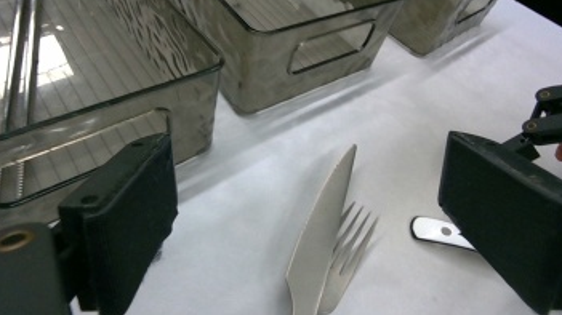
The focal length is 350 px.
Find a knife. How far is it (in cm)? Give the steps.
Position in the image: (311, 258)
Edges: (304, 226), (335, 234)
Apparent size = √((335 - 304)² + (234 - 226)²) = 32 px
Real size ≈ 1.8 cm
Depth = focal length · real size / apparent size = 350 · 1.8 / 32 = 19.7 cm
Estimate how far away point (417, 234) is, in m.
0.222
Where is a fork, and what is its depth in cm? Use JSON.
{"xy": [348, 250], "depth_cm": 21.0}
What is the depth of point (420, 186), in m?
0.252
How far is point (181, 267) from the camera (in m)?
0.185
